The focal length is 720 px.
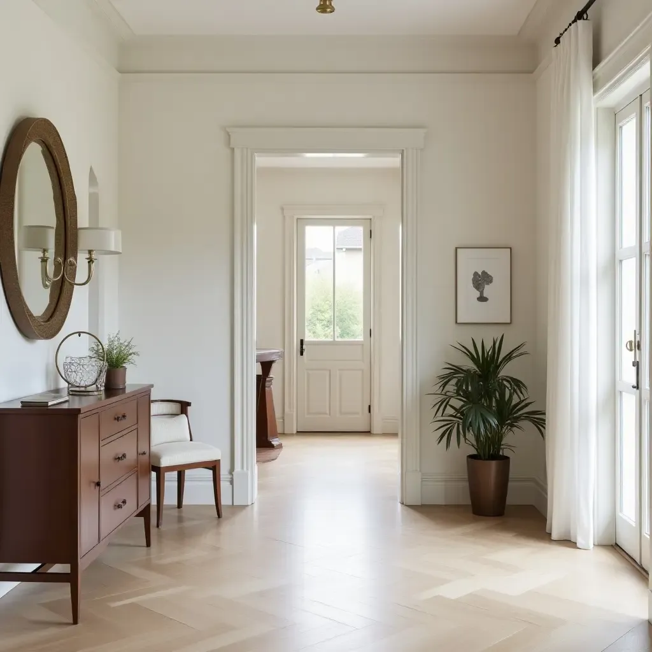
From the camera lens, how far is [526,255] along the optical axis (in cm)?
509

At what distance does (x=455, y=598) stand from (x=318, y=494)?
213cm

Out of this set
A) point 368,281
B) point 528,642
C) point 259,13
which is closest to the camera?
point 528,642

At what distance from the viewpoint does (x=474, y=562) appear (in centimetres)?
380

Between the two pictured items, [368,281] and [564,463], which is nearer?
[564,463]

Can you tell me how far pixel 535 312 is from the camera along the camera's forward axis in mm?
5070

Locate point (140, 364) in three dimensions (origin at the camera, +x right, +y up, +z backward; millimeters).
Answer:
(-1316, -273, -5121)

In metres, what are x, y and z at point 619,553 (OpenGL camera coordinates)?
(1.61, -1.25, -3.97)

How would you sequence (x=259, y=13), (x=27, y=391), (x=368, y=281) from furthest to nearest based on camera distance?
(x=368, y=281) → (x=259, y=13) → (x=27, y=391)

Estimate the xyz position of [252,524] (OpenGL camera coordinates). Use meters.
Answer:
(-0.46, -1.25, -4.52)

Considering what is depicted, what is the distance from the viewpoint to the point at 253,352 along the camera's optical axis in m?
5.09

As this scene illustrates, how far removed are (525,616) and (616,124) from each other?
2.69m

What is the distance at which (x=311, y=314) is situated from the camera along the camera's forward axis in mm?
8273

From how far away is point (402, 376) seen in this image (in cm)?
512

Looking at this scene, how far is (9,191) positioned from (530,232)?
3.38 metres

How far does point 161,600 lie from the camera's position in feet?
10.7

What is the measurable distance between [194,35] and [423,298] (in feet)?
7.97

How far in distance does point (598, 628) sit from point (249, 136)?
3.70m

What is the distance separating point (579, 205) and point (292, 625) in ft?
8.95

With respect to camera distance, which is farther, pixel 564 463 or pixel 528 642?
pixel 564 463

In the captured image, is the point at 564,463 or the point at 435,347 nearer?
the point at 564,463

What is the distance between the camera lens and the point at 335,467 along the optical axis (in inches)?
249

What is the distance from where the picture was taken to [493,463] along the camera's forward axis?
15.5 ft
